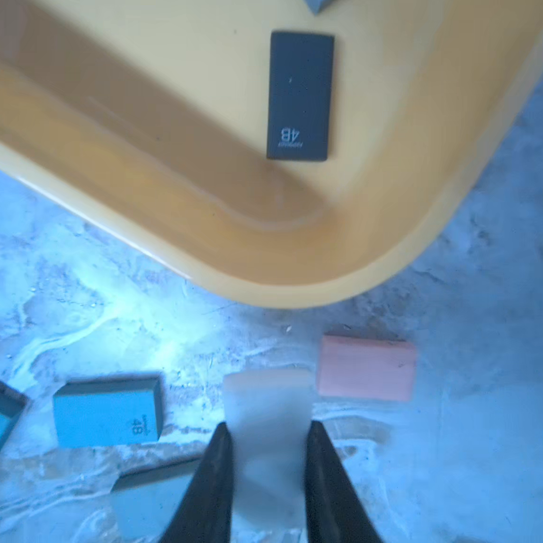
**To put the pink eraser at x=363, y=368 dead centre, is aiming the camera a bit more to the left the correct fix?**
No

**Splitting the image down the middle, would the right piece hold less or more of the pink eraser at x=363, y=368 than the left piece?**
More

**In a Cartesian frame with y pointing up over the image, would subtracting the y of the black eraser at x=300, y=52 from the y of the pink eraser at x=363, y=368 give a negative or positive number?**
Negative

